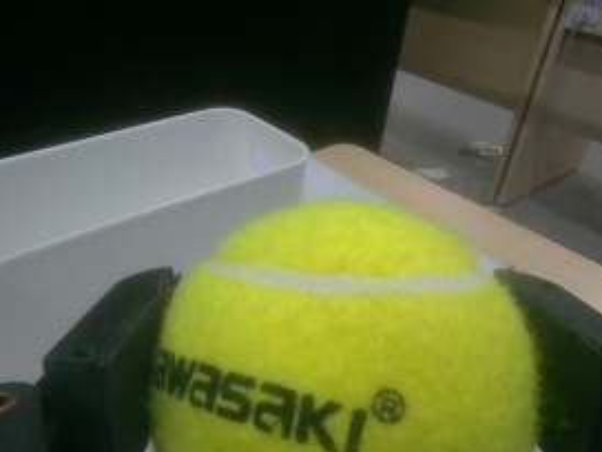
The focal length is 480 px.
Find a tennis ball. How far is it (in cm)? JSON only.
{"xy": [344, 393], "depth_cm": 6.4}
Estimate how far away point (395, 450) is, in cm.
6.4
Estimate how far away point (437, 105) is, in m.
2.493
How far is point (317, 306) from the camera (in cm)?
6.7
